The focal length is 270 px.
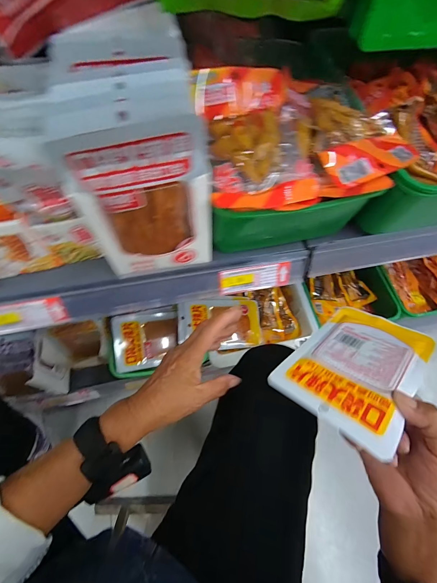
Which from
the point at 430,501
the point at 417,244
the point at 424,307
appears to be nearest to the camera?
the point at 430,501

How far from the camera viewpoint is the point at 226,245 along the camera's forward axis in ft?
1.131

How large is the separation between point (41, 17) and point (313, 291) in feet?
2.075

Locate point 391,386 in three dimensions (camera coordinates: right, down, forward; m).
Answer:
(0.153, 0.085, 0.242)

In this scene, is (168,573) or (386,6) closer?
(386,6)

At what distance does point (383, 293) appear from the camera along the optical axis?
0.660 metres

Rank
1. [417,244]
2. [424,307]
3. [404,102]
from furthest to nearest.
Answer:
[424,307], [417,244], [404,102]

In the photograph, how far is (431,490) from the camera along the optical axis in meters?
0.220

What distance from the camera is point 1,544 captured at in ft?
0.731

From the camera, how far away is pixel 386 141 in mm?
291

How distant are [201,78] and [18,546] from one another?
438mm

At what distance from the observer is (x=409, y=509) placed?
0.748ft

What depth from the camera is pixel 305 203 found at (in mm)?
255

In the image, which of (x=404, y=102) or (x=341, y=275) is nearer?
(x=404, y=102)

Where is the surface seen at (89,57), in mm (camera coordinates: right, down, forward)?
(-111, -201, 234)

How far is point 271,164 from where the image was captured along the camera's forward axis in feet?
0.846

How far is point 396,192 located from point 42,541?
48.4cm

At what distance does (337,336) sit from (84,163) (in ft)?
0.967

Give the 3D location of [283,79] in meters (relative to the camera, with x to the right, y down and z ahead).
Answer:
(0.067, -0.221, 0.285)

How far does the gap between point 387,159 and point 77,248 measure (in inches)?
13.49

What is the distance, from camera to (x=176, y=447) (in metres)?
0.697

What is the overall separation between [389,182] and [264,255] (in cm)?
15.1

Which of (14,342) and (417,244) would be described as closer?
(417,244)
